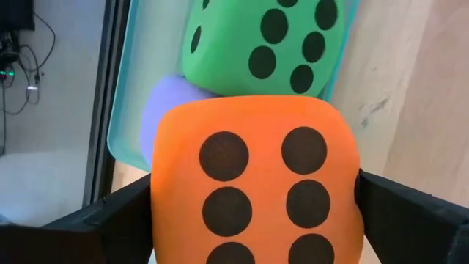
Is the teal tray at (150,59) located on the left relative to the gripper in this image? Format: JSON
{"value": true}
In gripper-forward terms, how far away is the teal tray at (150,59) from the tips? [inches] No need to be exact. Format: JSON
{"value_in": 8}
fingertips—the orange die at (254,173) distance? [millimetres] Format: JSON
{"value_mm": 25}
